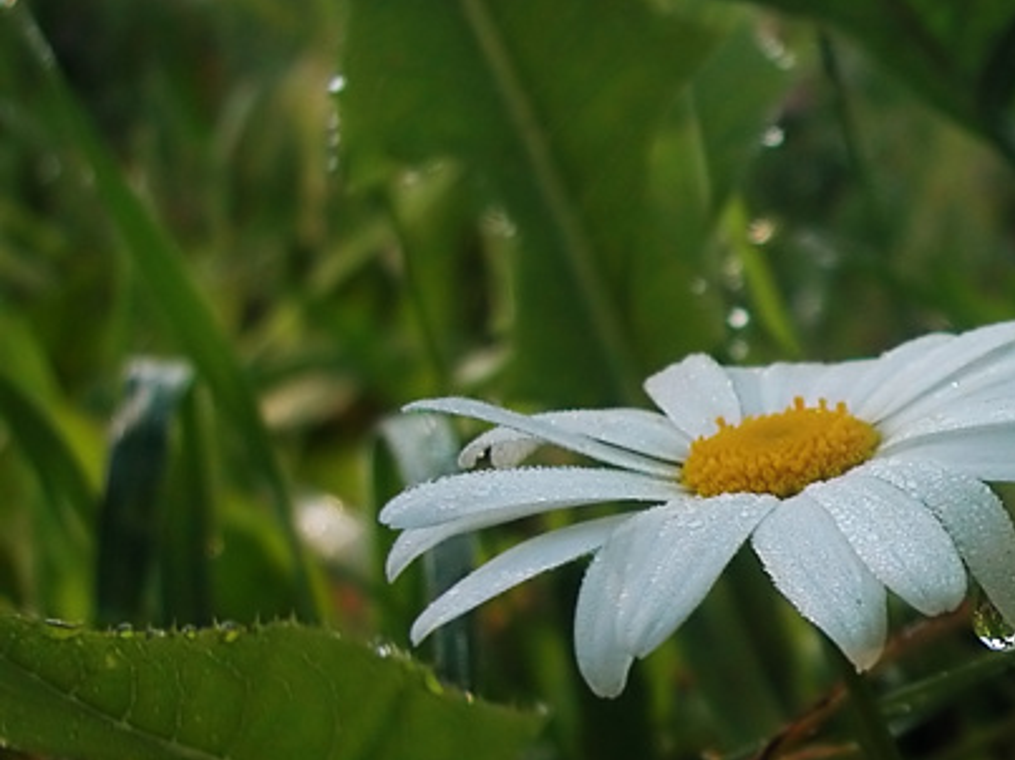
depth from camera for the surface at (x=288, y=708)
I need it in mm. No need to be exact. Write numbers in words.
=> one hundred fifty-eight millimetres
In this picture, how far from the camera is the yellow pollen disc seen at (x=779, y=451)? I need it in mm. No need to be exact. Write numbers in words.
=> one hundred forty-nine millimetres
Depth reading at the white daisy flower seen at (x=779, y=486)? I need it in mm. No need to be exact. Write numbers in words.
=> one hundred forty-seven millimetres
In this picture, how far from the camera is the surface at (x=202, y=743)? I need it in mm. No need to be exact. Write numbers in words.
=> one hundred fifty-seven millimetres
